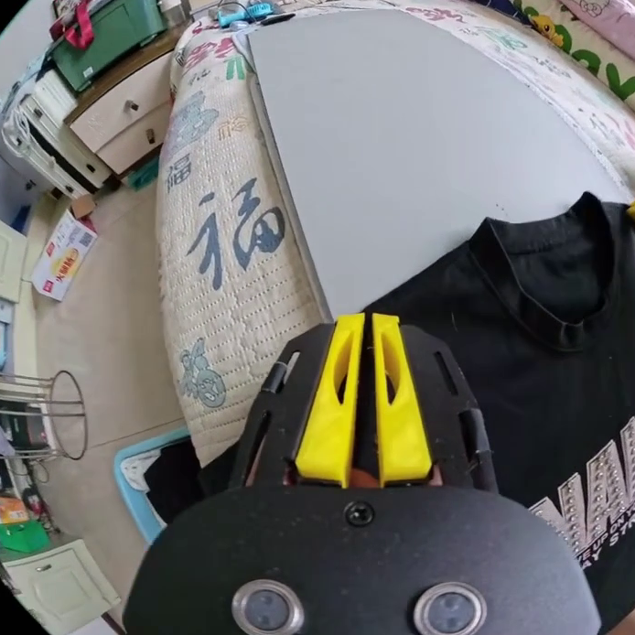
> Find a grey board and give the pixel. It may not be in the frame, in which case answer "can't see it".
[401, 157]
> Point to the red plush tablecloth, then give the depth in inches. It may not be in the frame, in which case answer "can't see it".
can't see it
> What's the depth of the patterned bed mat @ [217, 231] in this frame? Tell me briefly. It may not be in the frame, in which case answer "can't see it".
In this image, the depth of the patterned bed mat @ [217, 231] is roughly 10.0 inches.
